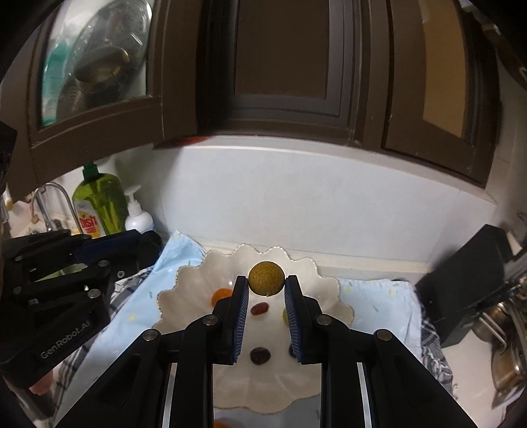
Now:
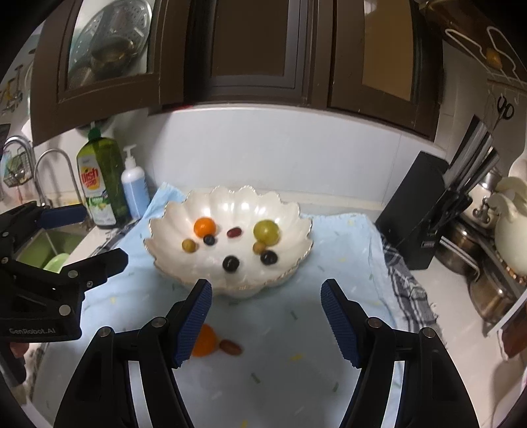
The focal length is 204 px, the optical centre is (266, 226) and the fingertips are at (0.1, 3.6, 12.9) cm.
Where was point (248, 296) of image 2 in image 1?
[276, 411]
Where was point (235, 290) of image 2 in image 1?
[261, 401]
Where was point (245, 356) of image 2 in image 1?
out of view
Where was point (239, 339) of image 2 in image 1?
out of view
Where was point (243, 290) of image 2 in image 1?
[271, 403]
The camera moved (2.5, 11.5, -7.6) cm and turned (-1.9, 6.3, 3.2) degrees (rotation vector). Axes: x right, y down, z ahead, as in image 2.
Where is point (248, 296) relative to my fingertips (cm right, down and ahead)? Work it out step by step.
Same point in image 1: (276, 411)
Lens distortion: too large to triangulate
Estimated depth ≈ 26.2 cm
Right of the camera ≈ -2.4 cm
Down from the camera ≈ 9.4 cm
Offset = (right, down, depth) - fingertips = (-2.4, 9.4, 26.2) - (0.1, 3.6, 12.9) = (-2.5, 5.8, 13.3) cm
Between the fingers? no
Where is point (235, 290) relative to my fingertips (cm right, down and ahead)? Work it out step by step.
Same point in image 1: (261, 401)
Lens distortion: too large to triangulate
Estimated depth ≈ 22.7 cm
Right of the camera ≈ -3.6 cm
Down from the camera ≈ 7.5 cm
Offset = (right, down, depth) - fingertips = (-3.6, 7.5, 22.7) - (0.1, 3.6, 12.9) = (-3.7, 3.9, 9.8) cm
Between the fingers? no
